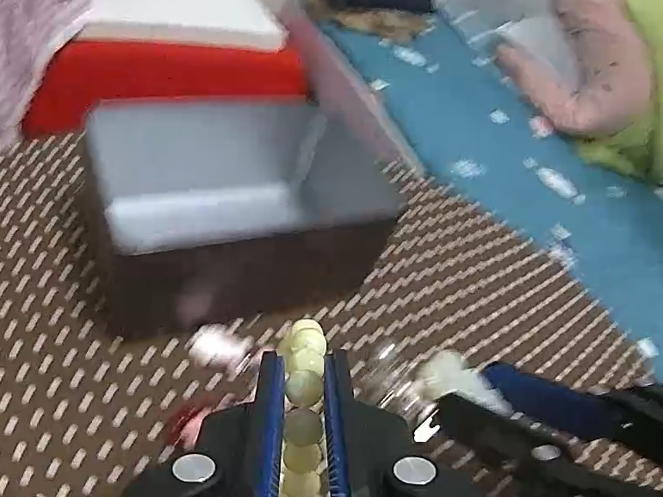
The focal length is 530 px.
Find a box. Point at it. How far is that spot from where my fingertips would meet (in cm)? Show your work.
Where the fingertips would meet: at (307, 373), depth ≈ 13.1 cm
Box: at (221, 210), depth ≈ 22.0 cm
Ahead = object depth - fingertip depth = 22.0 - 13.1 = 8.9 cm
Right of the fingertips ≈ -3.6 cm
Down from the fingertips ≈ -4.5 cm
Distance = √(ahead² + right² + down²) = √(8.9² + (-3.6)² + (-4.5)²) = 10.6 cm
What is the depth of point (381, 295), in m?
0.31
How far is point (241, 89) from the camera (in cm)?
133.7
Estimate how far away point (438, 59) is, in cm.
144.4
